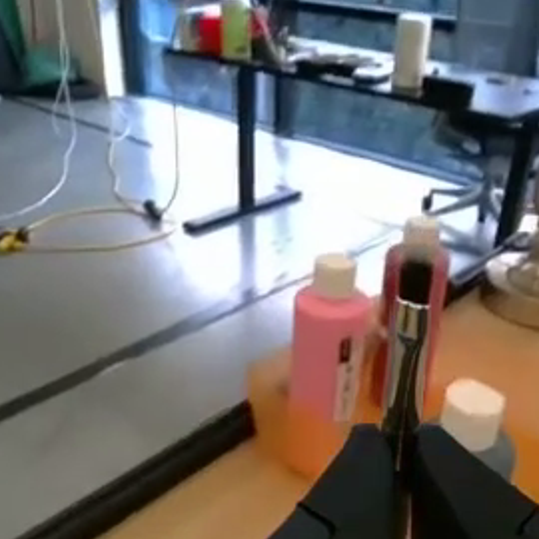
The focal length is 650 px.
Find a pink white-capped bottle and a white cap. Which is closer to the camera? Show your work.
Pink white-capped bottle: at (334, 306), depth ≈ 40.7 cm
White cap: at (472, 418), depth ≈ 28.7 cm
Comparison: 28.7 < 40.7
Closer: white cap
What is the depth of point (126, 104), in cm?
474.3
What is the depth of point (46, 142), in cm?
385.6
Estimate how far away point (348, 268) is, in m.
0.402
